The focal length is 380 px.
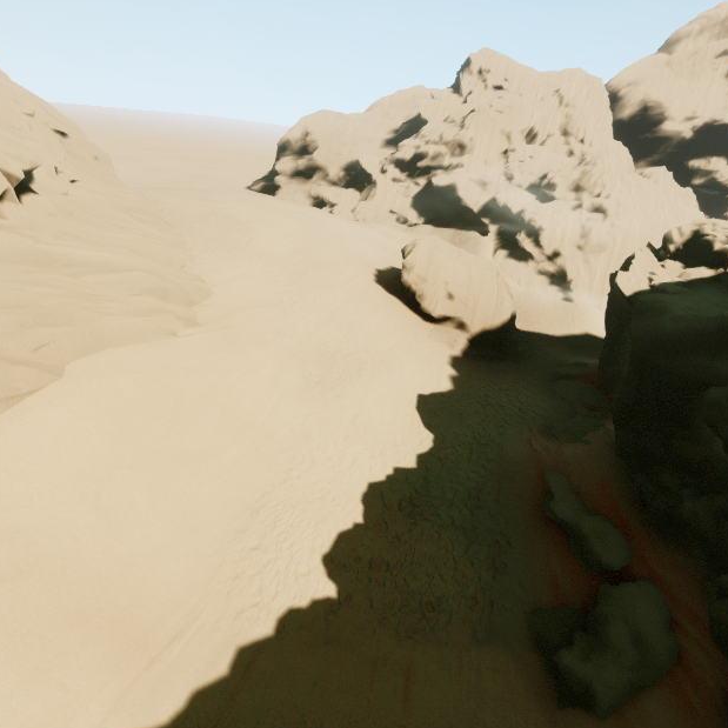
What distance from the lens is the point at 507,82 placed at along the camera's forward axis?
6401 cm

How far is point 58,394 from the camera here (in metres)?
9.86

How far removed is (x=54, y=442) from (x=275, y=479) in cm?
626

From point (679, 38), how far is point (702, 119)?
17.6m

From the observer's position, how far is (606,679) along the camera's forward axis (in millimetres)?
8428

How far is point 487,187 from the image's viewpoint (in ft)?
171

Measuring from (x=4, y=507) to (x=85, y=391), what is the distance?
3400mm

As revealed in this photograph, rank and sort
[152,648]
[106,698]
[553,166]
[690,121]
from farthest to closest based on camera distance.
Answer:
[690,121]
[553,166]
[152,648]
[106,698]

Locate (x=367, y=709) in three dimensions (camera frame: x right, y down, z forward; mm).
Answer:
(79, 7359, 7902)

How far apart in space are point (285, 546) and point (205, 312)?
11458 mm

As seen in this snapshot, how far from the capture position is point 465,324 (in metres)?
26.3

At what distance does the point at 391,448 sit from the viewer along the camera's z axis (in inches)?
631

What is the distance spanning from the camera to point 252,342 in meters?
17.9

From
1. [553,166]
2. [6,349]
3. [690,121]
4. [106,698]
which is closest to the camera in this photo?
[106,698]

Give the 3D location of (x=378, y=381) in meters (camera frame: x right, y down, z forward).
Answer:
(0.73, 0.90, 19.06)

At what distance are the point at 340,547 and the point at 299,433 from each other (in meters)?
4.86

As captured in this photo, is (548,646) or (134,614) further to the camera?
(548,646)

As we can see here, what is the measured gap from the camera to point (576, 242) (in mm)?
39743

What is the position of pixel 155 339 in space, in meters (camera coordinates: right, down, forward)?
(-7.44, -0.88, 13.56)

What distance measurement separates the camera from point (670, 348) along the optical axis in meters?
12.5

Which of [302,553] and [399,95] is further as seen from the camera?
[399,95]

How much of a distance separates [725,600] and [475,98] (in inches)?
3045

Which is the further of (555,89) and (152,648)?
(555,89)
